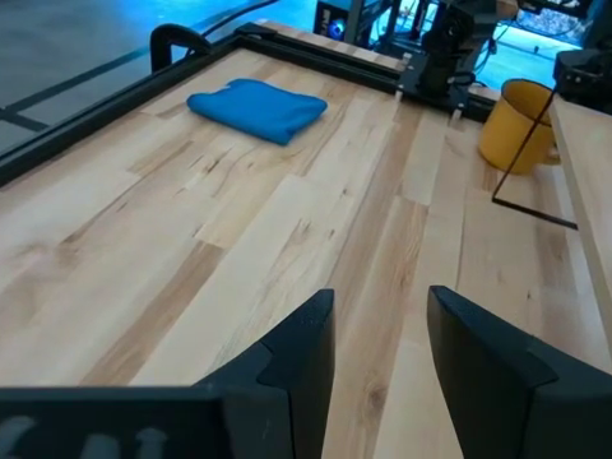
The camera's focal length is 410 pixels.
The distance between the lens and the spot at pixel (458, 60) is 67 cm.
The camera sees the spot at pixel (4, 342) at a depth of 31 cm.
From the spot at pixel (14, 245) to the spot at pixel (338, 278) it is 28 cm.
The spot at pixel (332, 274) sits 40 cm from the camera.
